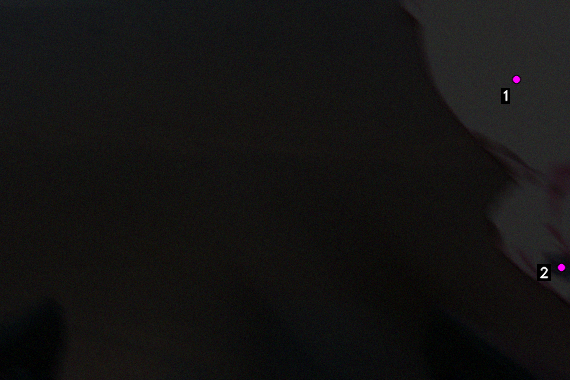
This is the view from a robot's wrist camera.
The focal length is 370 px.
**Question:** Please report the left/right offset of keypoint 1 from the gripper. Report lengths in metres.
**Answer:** right by 0.260 meters

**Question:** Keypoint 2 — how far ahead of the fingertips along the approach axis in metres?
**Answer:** about 0.108 meters

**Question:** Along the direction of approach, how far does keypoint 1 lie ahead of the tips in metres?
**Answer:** about 0.293 meters

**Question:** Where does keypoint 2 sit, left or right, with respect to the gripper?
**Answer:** right

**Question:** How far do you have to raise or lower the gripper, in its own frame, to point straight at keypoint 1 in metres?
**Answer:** up by 0.034 meters

